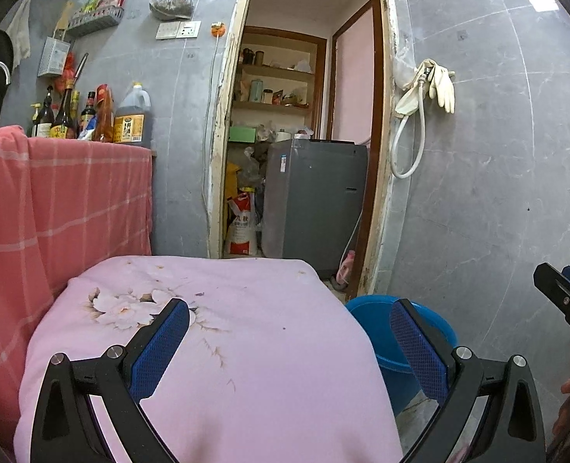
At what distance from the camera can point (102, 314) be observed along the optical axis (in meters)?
0.23

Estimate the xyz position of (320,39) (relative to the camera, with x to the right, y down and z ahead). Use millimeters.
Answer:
(341, -1887, 1750)

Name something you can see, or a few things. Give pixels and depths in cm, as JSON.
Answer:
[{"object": "blue bucket", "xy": [379, 320], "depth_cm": 54.4}, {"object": "pink floral cloth", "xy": [247, 340], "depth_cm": 24.5}]

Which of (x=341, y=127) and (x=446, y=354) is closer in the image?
(x=446, y=354)

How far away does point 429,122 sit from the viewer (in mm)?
810

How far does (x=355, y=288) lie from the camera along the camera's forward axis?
1.18m

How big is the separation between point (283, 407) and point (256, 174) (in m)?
1.76

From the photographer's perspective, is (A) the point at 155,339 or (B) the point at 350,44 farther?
(B) the point at 350,44

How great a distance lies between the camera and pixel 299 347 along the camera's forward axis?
0.804 feet

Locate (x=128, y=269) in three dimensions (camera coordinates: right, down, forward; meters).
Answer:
(-0.277, 0.067, 0.352)

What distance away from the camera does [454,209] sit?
2.371ft

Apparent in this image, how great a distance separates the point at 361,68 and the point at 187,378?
6.097 feet

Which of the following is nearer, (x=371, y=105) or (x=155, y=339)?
(x=155, y=339)

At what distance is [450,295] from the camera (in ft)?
2.36

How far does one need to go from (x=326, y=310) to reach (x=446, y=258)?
0.71 meters

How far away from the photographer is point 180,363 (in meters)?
0.20

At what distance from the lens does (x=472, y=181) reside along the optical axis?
24.81 inches

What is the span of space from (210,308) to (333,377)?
7.12 inches
